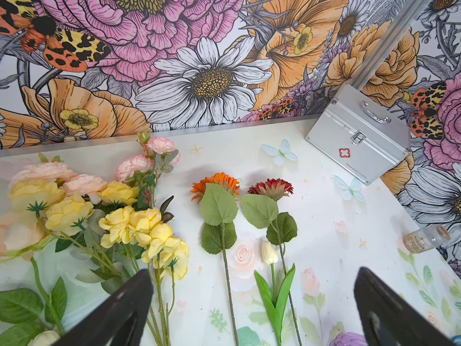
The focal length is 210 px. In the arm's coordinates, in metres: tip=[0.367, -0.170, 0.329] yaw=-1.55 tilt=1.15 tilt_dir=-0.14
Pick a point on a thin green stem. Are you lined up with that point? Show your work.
Thin green stem: pixel (35, 267)
Spot straight below the gripper: (191, 319)
Gap right in the picture ≈ -0.231 m
Gap up in the picture ≈ 0.055 m
Picture right, in the arm's axes = (cos(yaw), sin(yaw)) = (cos(-1.55), sin(-1.55)) = (0.021, -1.000)
Picture up, in the arm's axes = (-sin(yaw), cos(yaw)) = (1.000, 0.021)
Move = gap right · picture right + gap up · picture up = -0.231 · (0.021, -1.000) + 0.055 · (1.000, 0.021) = (0.050, 0.232) m
New position = tip + move = (0.367, -0.170) + (0.050, 0.232) = (0.417, 0.062) m
Distance to move = √(0.050² + 0.232²) = 0.237 m
Lined up (within 0.02 m)? 0.237 ≥ 0.02, so no
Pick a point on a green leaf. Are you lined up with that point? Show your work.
Green leaf: pixel (17, 305)
Spot straight below the gripper: (191, 319)
Gap right in the picture ≈ -0.228 m
Gap up in the picture ≈ 0.012 m
Picture right, in the arm's axes = (cos(yaw), sin(yaw)) = (cos(-1.55), sin(-1.55)) = (0.021, -1.000)
Picture up, in the arm's axes = (-sin(yaw), cos(yaw)) = (1.000, 0.021)
Move = gap right · picture right + gap up · picture up = -0.228 · (0.021, -1.000) + 0.012 · (1.000, 0.021) = (0.007, 0.228) m
New position = tip + move = (0.367, -0.170) + (0.007, 0.228) = (0.374, 0.058) m
Distance to move = √(0.007² + 0.228²) = 0.228 m
Lined up (within 0.02 m)? 0.228 ≥ 0.02, so no
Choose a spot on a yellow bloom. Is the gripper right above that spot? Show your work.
Yellow bloom: pixel (72, 210)
Spot straight below the gripper: (191, 319)
Gap right in the picture ≈ -0.198 m
Gap up in the picture ≈ 0.118 m
Picture right, in the arm's axes = (cos(yaw), sin(yaw)) = (cos(-1.55), sin(-1.55)) = (0.021, -1.000)
Picture up, in the arm's axes = (-sin(yaw), cos(yaw)) = (1.000, 0.021)
Move = gap right · picture right + gap up · picture up = -0.198 · (0.021, -1.000) + 0.118 · (1.000, 0.021) = (0.114, 0.200) m
New position = tip + move = (0.367, -0.170) + (0.114, 0.200) = (0.481, 0.030) m
Distance to move = √(0.114² + 0.200²) = 0.230 m
Lined up (within 0.02 m)? 0.230 ≥ 0.02, so no
